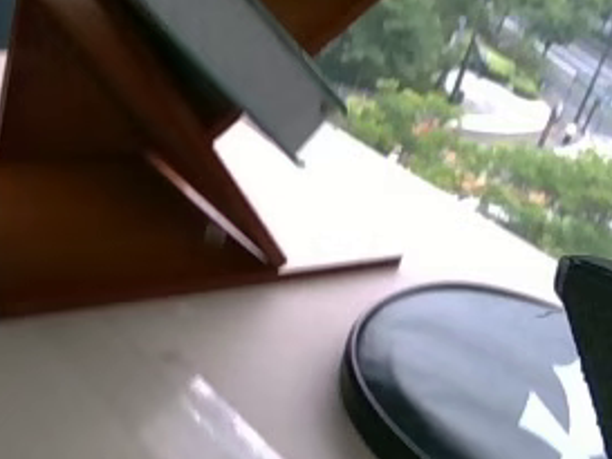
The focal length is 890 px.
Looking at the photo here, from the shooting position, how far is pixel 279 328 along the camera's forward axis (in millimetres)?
446

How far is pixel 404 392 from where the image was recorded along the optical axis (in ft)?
1.333

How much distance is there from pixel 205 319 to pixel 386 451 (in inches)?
4.19

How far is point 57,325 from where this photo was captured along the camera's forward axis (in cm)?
38.2

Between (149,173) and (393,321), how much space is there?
0.186 meters

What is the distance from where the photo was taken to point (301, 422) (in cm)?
38.1

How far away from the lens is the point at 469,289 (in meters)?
0.535

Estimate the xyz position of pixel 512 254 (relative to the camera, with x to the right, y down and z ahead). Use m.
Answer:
(0.140, 0.016, 0.647)

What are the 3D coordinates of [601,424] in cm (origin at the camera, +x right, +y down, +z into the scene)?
(3.1, 2.1, 10.2)

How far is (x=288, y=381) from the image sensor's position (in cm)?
40.4

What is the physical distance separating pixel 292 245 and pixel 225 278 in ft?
0.239

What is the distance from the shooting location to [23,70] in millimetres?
499

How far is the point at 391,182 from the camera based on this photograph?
689 millimetres

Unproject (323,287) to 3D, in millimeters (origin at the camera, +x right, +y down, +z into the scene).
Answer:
(9, 32, 504)

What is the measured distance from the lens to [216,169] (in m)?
0.471
